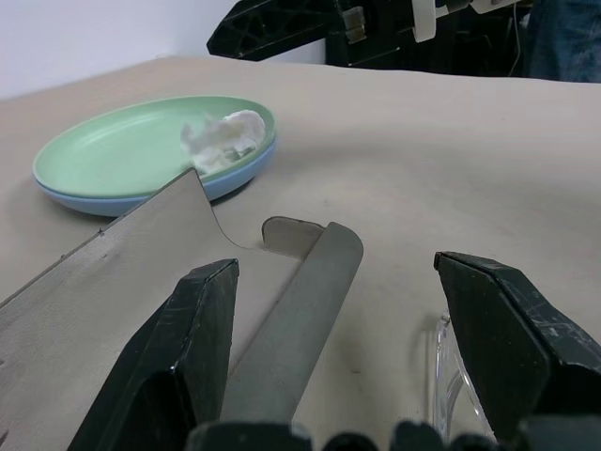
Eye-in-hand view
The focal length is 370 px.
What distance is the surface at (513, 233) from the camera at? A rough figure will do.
around 22 centimetres

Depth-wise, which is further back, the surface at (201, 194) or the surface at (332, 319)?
the surface at (201, 194)

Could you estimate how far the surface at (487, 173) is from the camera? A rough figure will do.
around 28 centimetres

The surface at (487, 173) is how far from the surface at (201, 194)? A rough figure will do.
around 21 centimetres

